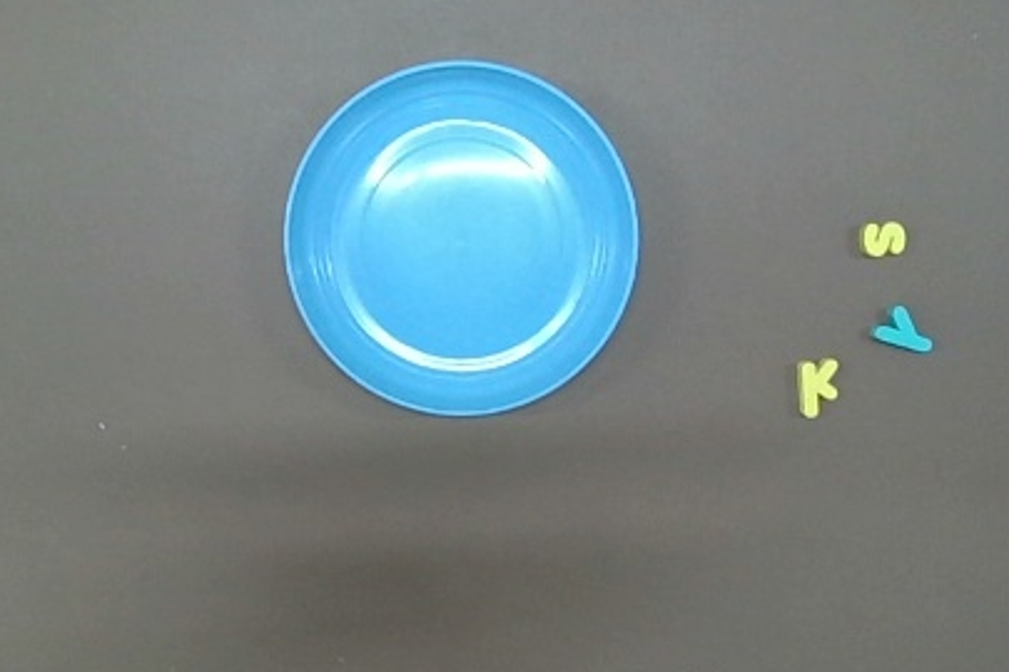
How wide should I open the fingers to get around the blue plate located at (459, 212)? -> I'd estimate 19.7 centimeters.
